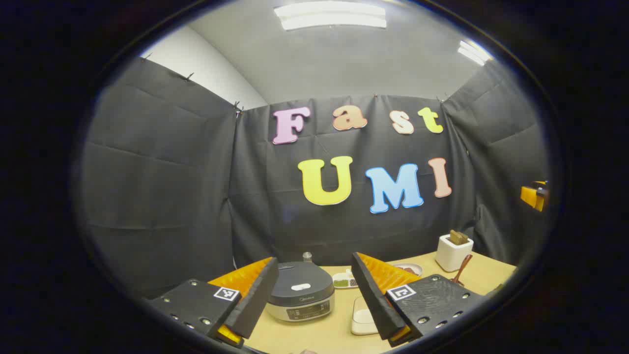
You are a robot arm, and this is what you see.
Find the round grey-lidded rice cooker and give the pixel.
<300, 291>
